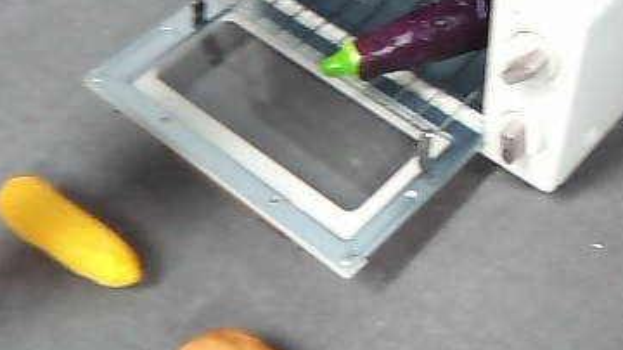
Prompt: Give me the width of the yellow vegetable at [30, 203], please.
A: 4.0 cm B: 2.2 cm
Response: A

